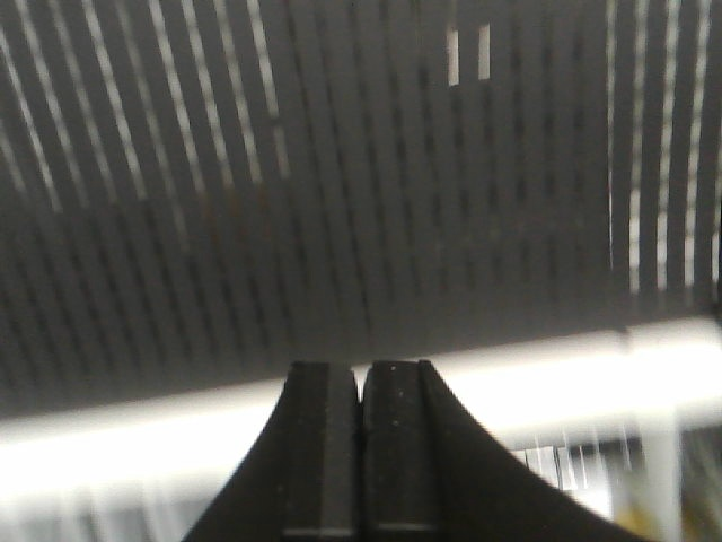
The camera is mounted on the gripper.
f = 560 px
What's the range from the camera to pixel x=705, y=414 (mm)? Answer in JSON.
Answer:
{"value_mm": 324}
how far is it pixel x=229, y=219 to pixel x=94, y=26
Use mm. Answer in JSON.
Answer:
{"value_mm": 117}
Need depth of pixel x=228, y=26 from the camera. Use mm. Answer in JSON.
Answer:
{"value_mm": 284}
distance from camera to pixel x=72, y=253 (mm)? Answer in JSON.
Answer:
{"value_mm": 320}
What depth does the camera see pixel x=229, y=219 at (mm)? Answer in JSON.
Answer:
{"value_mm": 315}
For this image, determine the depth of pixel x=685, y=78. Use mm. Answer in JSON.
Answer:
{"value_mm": 297}
